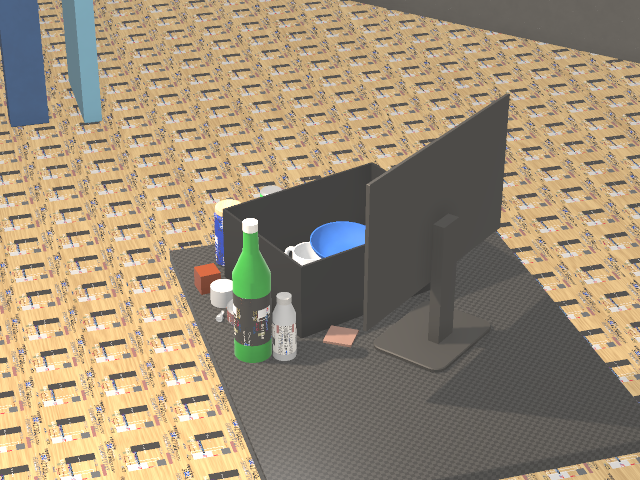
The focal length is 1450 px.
Question: distance the cube near (205, 277) and the monitor near (431, 237)
Use feet. Round it.
Answer: 2

Question: distance the spot at pixel (287, 211) and the cylinder near (221, 292)
Use feet. Round it.
Answer: 1

Question: distance the spot at pixel (397, 322) and the bottle near (284, 328)
Use feet. Round it.
Answer: 1

Question: distance the spot at pixel (467, 403) and the spot at pixel (341, 71)
Use feet. Round it.
Answer: 12

Question: distance the spot at pixel (302, 168) and the spot at pixel (272, 258)
Use feet. Round it.
Answer: 8

Question: The bottle near (284, 328) is how far from the camera, in feet? Round it.
Answer: 9

Question: How far back from the lens is the monitor near (431, 237), in feet? Round it.
Answer: 9

Question: how far away is the spot at pixel (458, 324) from the camera in this shot
Use feet. Round it.
Answer: 10

